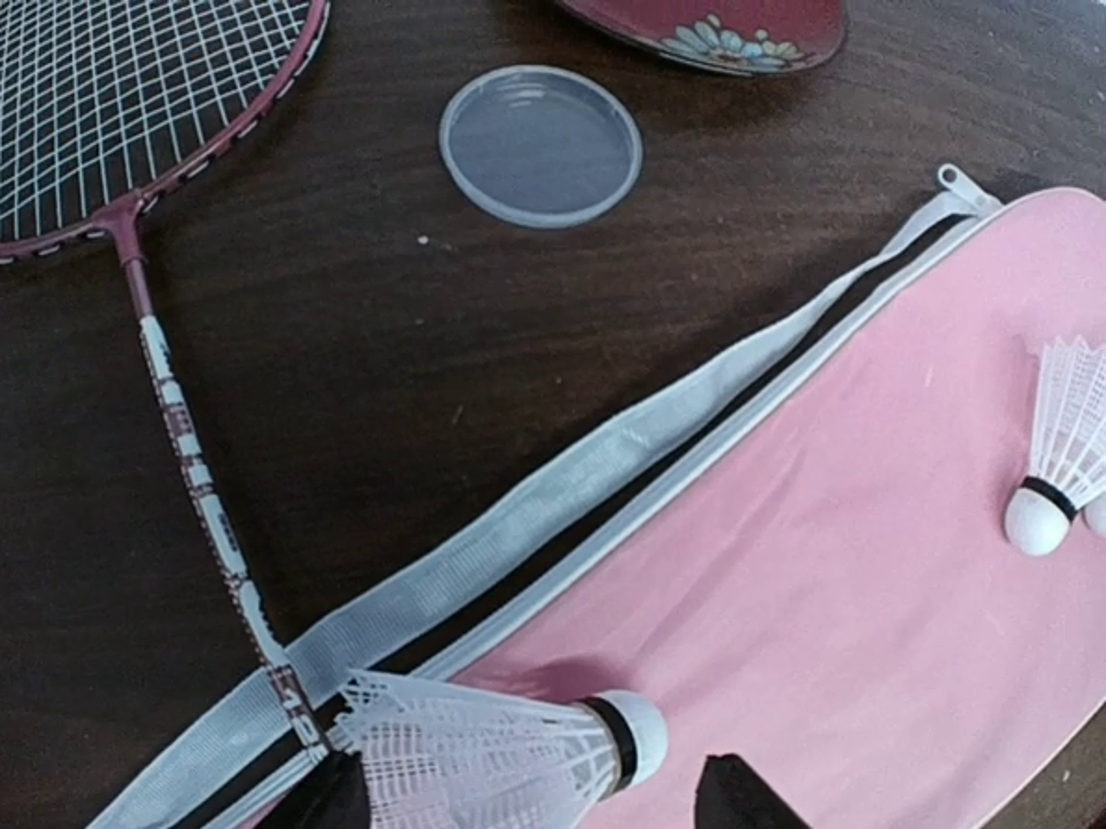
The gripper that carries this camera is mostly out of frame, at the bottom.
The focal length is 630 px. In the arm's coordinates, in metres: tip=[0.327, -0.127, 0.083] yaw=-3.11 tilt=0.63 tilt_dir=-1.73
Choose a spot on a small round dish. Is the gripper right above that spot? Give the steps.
Small round dish: at (541, 147)
Where the gripper would land: (511, 736)
Gap right in the image ≈ 0.013 m
Gap up in the image ≈ 0.177 m
Image right, in the arm's axes = (cos(yaw), sin(yaw)) = (cos(-3.11), sin(-3.11)) = (-1.000, -0.032)
Image up, in the arm's axes = (-sin(yaw), cos(yaw)) = (0.032, -1.000)
Move = gap right × image right + gap up × image up = 0.013 × (-1.000, -0.032) + 0.177 × (0.032, -1.000) = (-0.007, -0.177) m
Target = tip + move = (0.327, -0.127) + (-0.007, -0.177) = (0.320, -0.304) m
Length of the move = √((-0.007)² + (-0.177)²) = 0.177 m
Lined up (within 0.02 m)? 0.177 ≥ 0.02, so no
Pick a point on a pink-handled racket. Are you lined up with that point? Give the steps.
Pink-handled racket: at (71, 110)
Where the gripper would land: (511, 736)
Gap right in the image ≈ -0.169 m
Gap up in the image ≈ 0.199 m
Image right, in the arm's axes = (cos(yaw), sin(yaw)) = (cos(-3.11), sin(-3.11)) = (-1.000, -0.032)
Image up, in the arm's axes = (-sin(yaw), cos(yaw)) = (0.032, -1.000)
Move = gap right × image right + gap up × image up = -0.169 × (-1.000, -0.032) + 0.199 × (0.032, -1.000) = (0.175, -0.194) m
Target = tip + move = (0.327, -0.127) + (0.175, -0.194) = (0.502, -0.321) m
Length of the move = √(0.175² + (-0.194)²) = 0.261 m
Lined up (within 0.02 m)? 0.261 ≥ 0.02, so no
